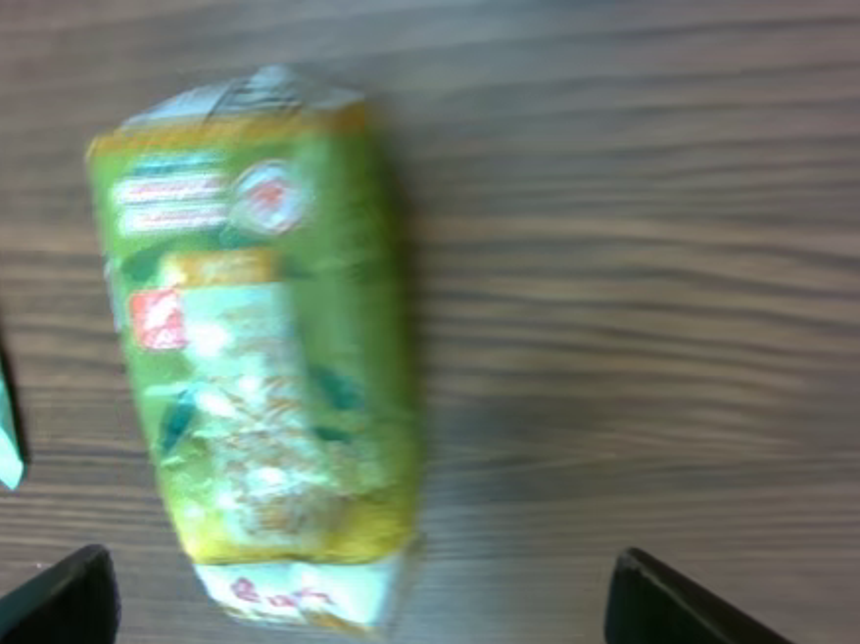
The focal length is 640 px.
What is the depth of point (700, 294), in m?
0.173
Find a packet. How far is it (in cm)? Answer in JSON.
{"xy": [249, 226], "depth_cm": 13.2}
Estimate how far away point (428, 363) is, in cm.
18.4
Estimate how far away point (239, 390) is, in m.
0.147
